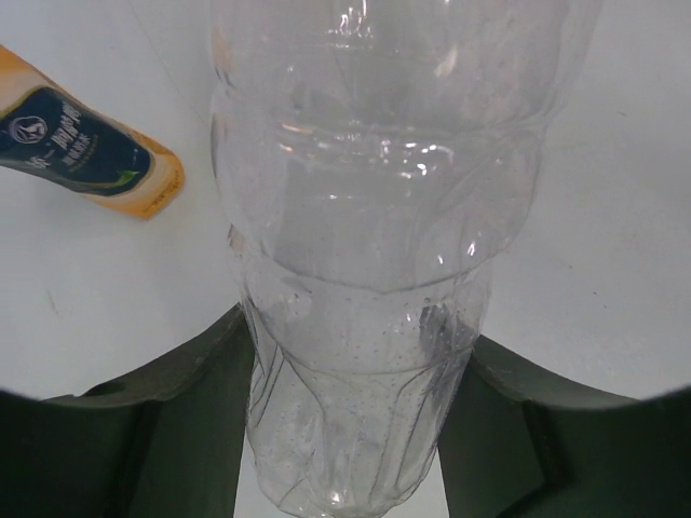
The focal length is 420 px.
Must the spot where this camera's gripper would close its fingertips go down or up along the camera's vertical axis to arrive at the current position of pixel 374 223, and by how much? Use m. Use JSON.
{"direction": "up", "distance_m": 0.046}

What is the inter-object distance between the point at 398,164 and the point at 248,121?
0.124 m

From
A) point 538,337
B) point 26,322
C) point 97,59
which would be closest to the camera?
point 538,337

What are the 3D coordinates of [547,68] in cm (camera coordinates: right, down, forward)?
(14.7, -14.3, 30.9)

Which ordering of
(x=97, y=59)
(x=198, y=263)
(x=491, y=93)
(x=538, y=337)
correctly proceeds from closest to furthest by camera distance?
(x=538, y=337), (x=491, y=93), (x=198, y=263), (x=97, y=59)

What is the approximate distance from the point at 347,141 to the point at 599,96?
186mm

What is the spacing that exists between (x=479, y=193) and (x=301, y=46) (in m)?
0.178

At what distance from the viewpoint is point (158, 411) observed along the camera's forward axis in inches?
2.65

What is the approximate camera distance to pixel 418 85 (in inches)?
12.42

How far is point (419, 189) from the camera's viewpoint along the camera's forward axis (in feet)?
1.033

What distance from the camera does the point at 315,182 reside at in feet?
1.063

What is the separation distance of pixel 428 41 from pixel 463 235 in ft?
0.489

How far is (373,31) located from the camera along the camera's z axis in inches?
12.47

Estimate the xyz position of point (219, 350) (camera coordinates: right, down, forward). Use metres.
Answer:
(-0.031, 0.021, 0.101)

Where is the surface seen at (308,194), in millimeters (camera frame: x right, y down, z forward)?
(-31, -52, 322)

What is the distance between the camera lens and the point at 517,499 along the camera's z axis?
0.072 metres

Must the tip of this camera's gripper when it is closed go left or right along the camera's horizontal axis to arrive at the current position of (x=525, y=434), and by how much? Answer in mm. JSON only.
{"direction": "right", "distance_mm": 29}

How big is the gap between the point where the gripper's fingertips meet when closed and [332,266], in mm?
161

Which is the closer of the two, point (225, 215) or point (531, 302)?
point (531, 302)

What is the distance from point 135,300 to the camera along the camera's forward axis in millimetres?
353

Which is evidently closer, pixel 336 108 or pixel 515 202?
pixel 515 202

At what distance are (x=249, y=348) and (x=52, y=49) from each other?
45.5 centimetres

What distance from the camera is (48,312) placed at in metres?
0.369

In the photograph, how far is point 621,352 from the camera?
27.5cm

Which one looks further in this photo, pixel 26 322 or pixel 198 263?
pixel 26 322

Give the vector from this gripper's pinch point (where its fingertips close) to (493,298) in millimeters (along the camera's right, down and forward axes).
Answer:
(103, 8, 146)

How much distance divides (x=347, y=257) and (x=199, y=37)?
0.827 ft
